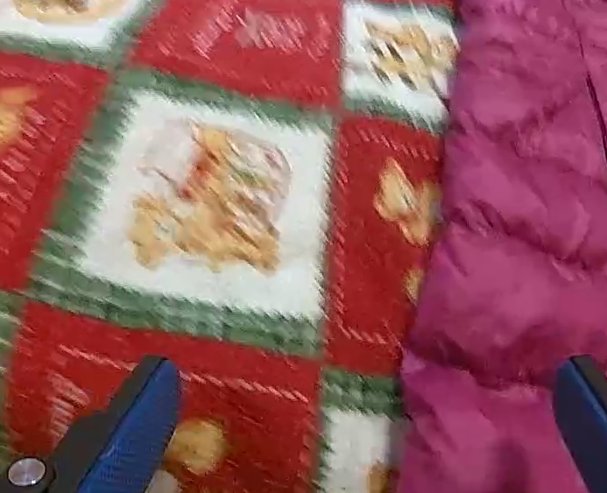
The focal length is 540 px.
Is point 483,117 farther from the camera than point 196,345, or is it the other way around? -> That would be point 483,117.
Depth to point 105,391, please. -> 120 mm from the camera.
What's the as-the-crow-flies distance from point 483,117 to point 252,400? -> Estimated: 122 mm.
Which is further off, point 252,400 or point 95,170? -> Point 95,170 is the more distant one.
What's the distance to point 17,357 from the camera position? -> About 118 mm.
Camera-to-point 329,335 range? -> Maybe 139 mm.
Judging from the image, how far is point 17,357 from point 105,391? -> roughly 24 mm
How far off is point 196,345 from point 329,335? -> Straight line: 34 mm.
